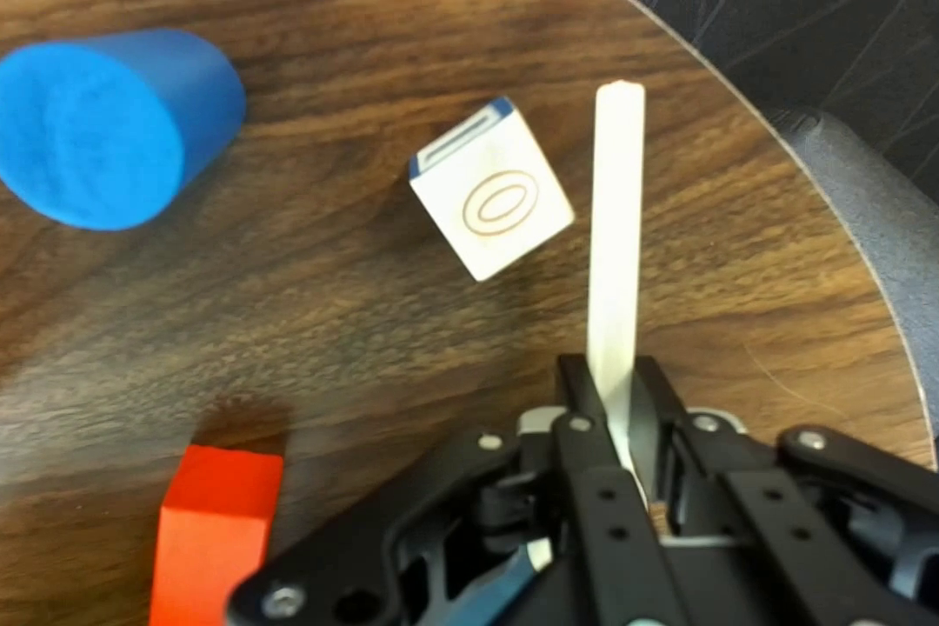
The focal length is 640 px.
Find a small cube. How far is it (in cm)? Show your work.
Position in the image: (496, 196)
Edge pixels: (437, 225), (543, 154)
Apparent size = sqrt((543 - 437)**2 + (225 - 154)**2) = 128 px
Actual size ~ 3.0 cm
Distance from the camera = focal length * actual size / apparent size = 640 * 3.0 / 128 = 15.0 cm
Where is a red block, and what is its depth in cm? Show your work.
Position in the image: (217, 540)
Edge pixels: (157, 532), (268, 548)
Apparent size = sqrt((268 - 157)**2 + (548 - 532)**2) = 112 px
Actual size ~ 3.0 cm
Distance from the camera = focal length * actual size / apparent size = 640 * 3.0 / 112 = 17.1 cm
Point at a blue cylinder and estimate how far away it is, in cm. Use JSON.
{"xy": [91, 129], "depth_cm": 10.3}
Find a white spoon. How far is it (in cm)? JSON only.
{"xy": [615, 216], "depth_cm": 15.2}
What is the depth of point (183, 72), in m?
0.122
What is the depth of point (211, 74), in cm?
13.8
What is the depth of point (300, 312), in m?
0.187
